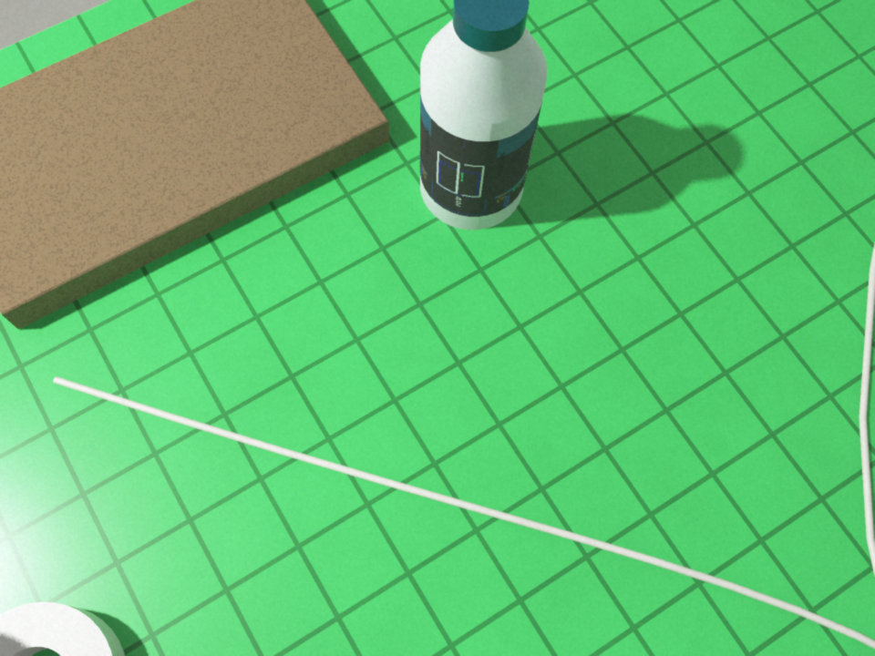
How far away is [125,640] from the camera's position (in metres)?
0.41

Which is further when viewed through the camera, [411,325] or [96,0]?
[96,0]

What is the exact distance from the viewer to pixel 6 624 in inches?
15.71

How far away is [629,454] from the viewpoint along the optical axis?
45.1 centimetres

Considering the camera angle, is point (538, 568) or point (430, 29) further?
point (430, 29)

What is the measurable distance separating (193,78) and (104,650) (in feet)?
0.95

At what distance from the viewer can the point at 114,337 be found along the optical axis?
467mm

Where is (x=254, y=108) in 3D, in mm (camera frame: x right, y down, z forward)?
(-97, -116, 491)

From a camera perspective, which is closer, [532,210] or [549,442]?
[549,442]

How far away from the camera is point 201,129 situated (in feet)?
1.59

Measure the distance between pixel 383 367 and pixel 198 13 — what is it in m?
0.23

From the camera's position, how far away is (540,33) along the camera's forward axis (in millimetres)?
539

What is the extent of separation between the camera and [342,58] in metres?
0.50

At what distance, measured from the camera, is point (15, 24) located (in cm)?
164.9

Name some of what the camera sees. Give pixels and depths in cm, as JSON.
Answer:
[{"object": "bottle", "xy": [479, 112], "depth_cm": 39.5}]

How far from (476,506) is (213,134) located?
23.5 centimetres

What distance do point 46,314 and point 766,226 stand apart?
37.9cm

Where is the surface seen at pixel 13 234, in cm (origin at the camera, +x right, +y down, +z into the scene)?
(-21.2, -4.7, 46.2)
